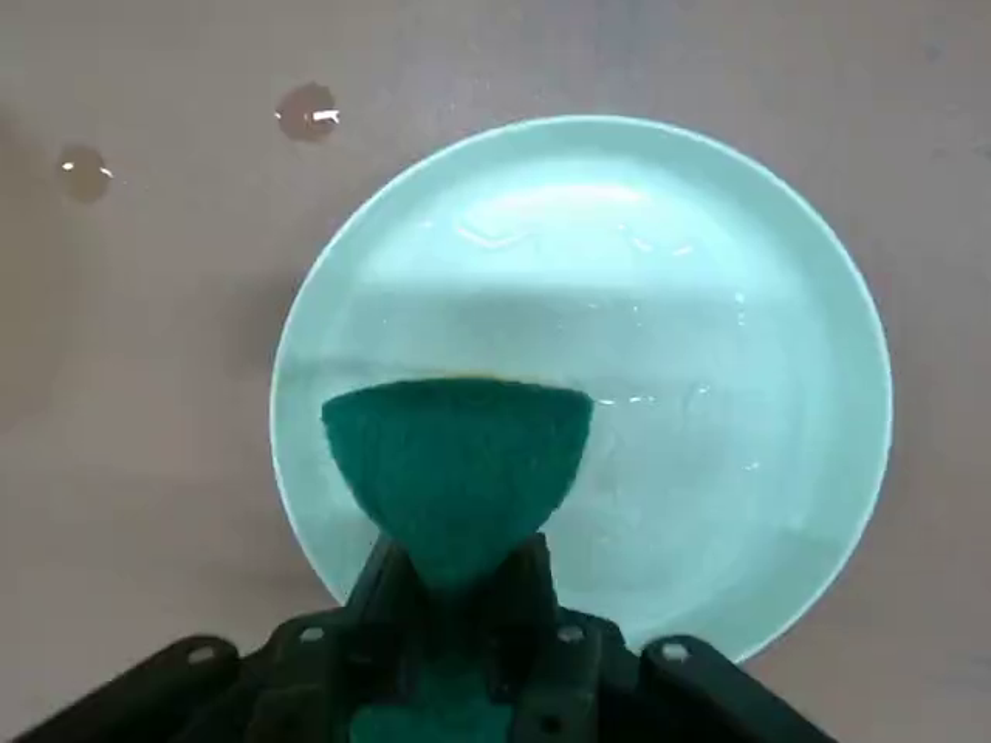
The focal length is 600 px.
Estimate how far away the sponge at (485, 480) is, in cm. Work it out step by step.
Physical size ≈ 5.0 cm
Edges: (349, 487), (575, 476)
Apparent size = √((575 − 349)² + (487 − 476)²) = 226 px
Depth = focal length × physical size ÷ apparent size = 600 × 5.0 ÷ 226 = 13.3 cm
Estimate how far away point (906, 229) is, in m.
0.181
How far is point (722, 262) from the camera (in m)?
0.179
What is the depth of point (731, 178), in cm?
16.4
